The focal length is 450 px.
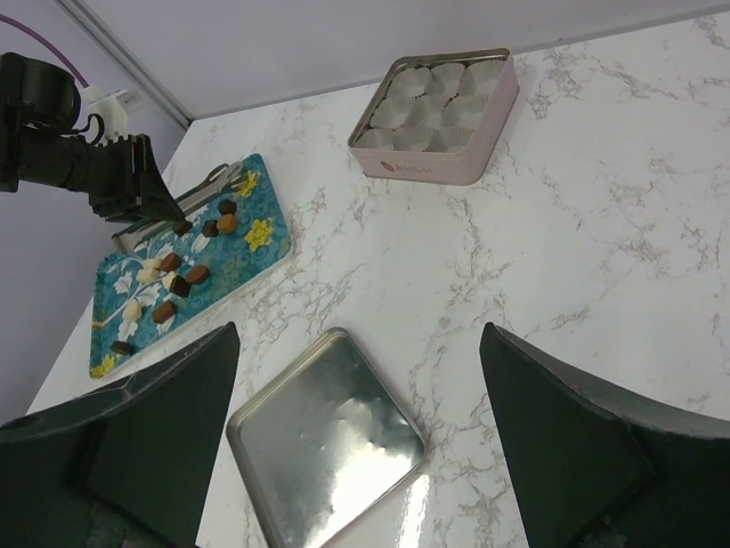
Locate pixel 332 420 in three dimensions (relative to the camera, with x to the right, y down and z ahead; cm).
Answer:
(-3.3, 15.4, 47.2)

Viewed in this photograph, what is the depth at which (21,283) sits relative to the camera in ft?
2.513

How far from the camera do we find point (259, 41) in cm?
77.9

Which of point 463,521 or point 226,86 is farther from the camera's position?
point 226,86

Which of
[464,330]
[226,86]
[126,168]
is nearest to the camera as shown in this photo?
[464,330]

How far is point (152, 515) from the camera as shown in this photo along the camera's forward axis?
0.294 feet

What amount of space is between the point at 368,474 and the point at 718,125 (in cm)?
49.8

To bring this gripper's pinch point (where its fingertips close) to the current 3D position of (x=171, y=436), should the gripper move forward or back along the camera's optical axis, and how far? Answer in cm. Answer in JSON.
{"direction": "back", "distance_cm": 5.0}

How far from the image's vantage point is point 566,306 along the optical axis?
1.403 feet

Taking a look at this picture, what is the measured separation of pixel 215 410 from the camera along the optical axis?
4.99 inches

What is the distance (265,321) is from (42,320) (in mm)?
496

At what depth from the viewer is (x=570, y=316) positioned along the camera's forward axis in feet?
1.382

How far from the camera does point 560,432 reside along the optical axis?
9.0 centimetres

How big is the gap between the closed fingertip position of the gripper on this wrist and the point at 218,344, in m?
0.045

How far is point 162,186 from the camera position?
582 millimetres

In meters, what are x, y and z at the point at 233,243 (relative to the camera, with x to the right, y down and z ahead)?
(-0.201, -0.049, 0.691)

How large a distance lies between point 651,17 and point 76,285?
102.3 centimetres

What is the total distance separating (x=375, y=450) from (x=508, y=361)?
34.9 cm

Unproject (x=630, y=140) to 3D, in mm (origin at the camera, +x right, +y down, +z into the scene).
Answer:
(294, -148, 486)

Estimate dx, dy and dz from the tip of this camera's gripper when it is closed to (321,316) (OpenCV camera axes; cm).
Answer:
(-5.0, 3.0, 40.2)

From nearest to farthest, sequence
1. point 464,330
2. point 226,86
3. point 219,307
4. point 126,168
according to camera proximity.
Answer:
point 464,330 → point 126,168 → point 219,307 → point 226,86

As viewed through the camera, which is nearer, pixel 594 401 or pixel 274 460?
pixel 594 401

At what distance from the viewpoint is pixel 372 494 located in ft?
1.367

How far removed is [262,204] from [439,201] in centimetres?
29.5

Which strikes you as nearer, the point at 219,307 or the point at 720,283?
the point at 720,283

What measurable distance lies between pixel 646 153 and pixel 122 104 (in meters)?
0.605

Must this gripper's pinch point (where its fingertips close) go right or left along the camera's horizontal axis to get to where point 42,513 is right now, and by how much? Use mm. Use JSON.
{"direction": "left", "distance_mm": 42}
